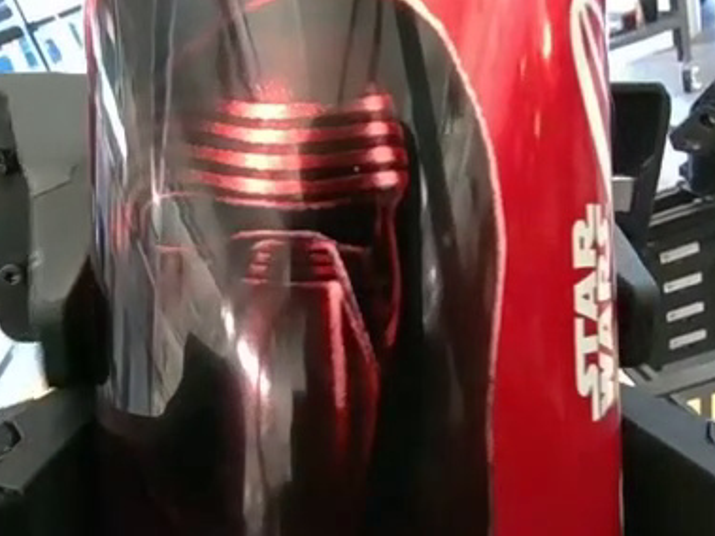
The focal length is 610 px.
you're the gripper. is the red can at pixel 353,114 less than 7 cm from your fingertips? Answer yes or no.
Yes
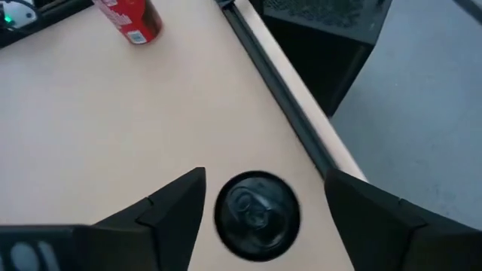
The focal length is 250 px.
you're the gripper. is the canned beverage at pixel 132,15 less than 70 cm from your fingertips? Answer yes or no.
Yes
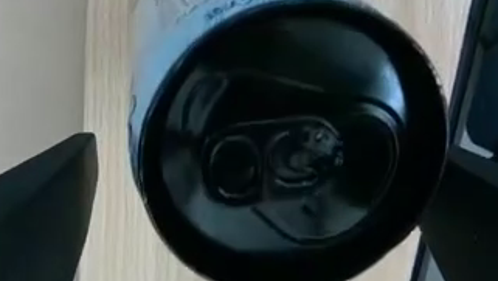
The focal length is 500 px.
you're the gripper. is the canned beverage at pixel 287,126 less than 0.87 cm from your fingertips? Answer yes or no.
No
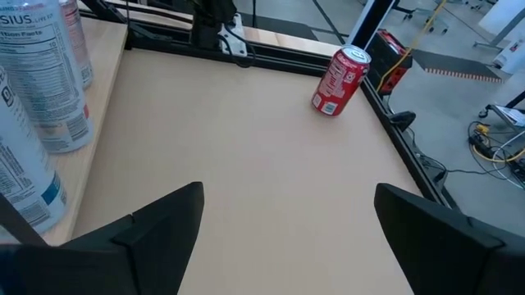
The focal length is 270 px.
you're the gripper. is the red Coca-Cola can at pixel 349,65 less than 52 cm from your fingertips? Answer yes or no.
Yes
